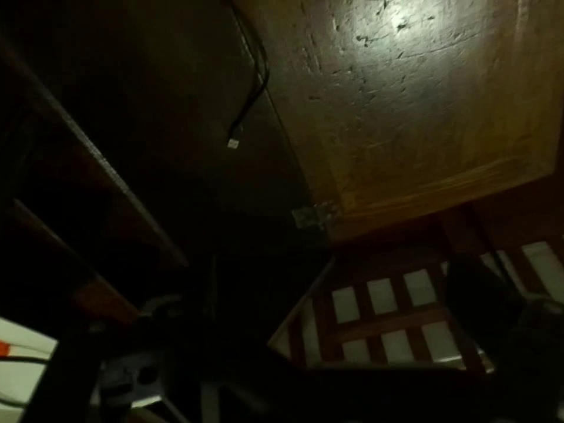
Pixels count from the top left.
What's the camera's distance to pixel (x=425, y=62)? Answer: About 19.0 inches
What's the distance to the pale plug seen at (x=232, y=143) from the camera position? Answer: About 20.8 inches
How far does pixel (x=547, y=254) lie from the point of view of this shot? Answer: About 40.6 inches
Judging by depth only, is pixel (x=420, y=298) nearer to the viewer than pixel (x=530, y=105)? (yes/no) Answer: No
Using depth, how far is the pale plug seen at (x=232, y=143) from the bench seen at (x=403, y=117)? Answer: About 8.2 inches
